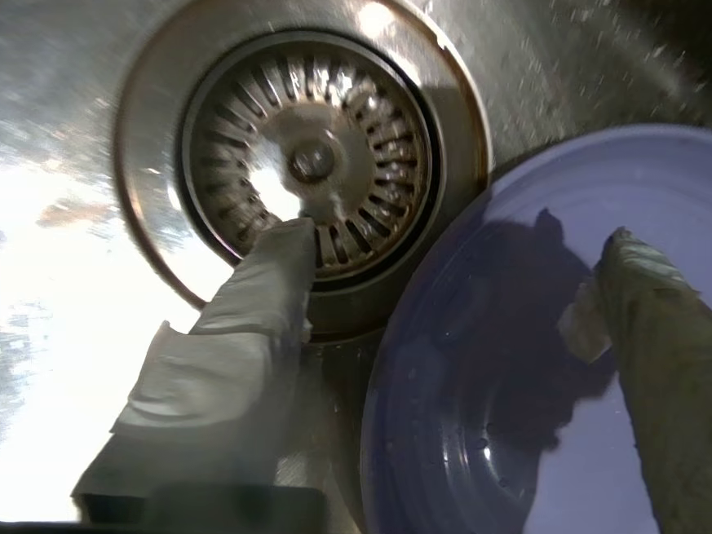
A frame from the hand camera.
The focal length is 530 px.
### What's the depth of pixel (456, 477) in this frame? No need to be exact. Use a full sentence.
Pixel (456, 477) is at a depth of 18 cm.

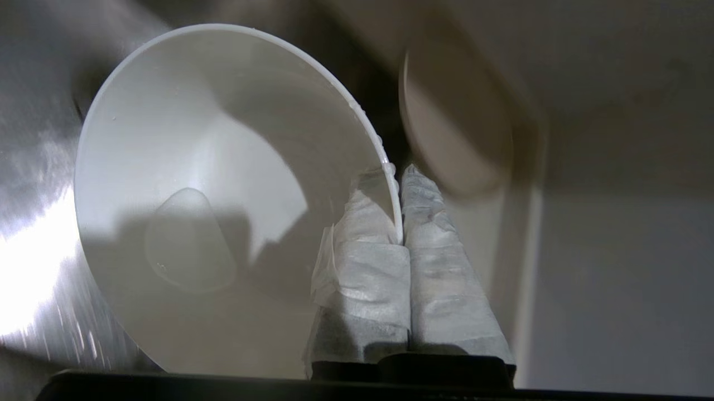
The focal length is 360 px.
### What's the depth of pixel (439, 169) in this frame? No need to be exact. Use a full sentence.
Pixel (439, 169) is at a depth of 38 cm.

